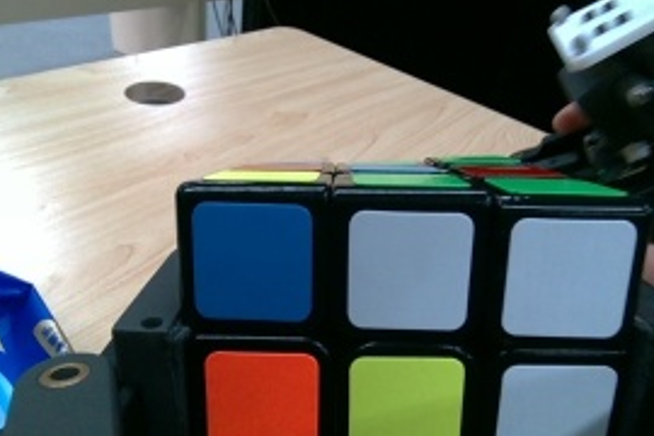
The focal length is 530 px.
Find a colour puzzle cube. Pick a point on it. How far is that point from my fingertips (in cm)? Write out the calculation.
Where the fingertips would meet: pixel (375, 275), depth ≈ 11.2 cm
Colour puzzle cube: pixel (410, 291), depth ≈ 7.3 cm
Ahead = object depth − fingertip depth = 7.3 − 11.2 = -3.9 cm
Right of the fingertips ≈ 0.1 cm
Down from the fingertips ≈ 0.2 cm
Distance = √(ahead² + right² + down²) = √((-3.9)² + 0.1² + 0.2²) = 3.9 cm
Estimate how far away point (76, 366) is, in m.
0.073
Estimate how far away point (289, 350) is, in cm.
7.4
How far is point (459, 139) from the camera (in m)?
0.457
